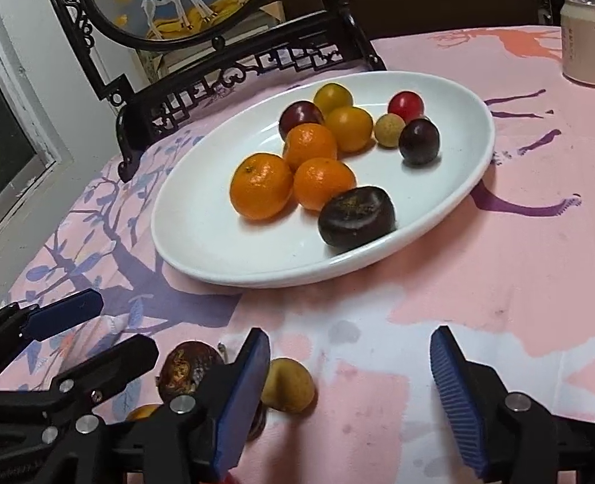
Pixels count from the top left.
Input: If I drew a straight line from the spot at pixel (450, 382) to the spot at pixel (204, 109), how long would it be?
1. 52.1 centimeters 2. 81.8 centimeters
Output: 1
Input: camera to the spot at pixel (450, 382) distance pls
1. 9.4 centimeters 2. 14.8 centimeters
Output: 1
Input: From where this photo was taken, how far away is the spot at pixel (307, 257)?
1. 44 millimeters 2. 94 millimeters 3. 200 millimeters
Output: 3
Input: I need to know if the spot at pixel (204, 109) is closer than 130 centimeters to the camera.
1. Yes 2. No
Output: 1
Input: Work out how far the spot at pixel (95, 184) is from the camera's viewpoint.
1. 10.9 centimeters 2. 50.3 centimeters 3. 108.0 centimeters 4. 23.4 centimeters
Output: 2
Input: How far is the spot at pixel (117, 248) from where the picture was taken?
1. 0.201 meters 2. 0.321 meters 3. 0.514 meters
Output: 2
